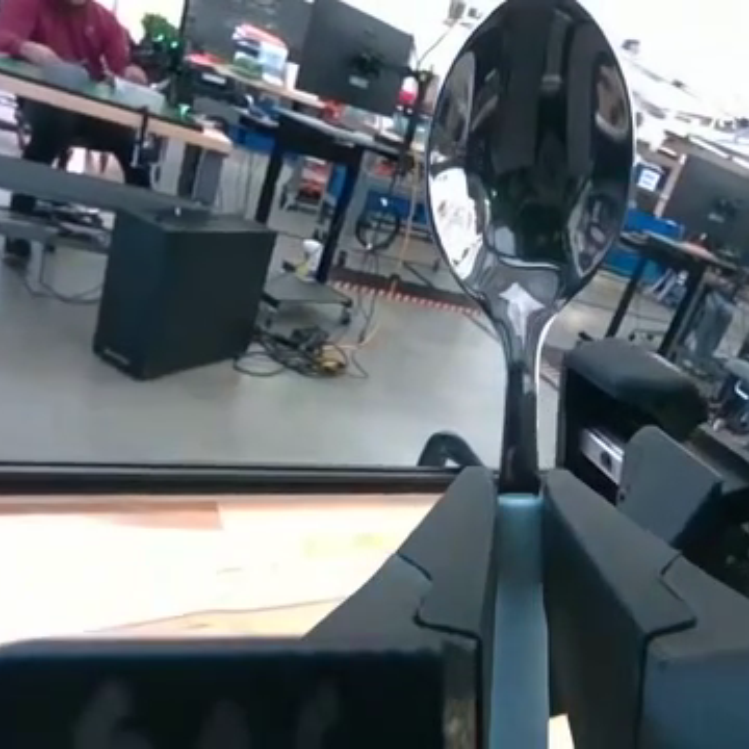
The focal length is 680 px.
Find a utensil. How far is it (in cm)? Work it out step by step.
Location: (529, 142)
Edges: (440, 246), (608, 246)
Size in pixels = 608 - 440 = 168 px
True size ≈ 2.6 cm
Distance from the camera = focal length * true size / size in pixels = 680 * 2.6 / 168 = 10.5 cm
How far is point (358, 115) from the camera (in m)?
3.489
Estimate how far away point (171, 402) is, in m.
2.338
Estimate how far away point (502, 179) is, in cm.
10.6
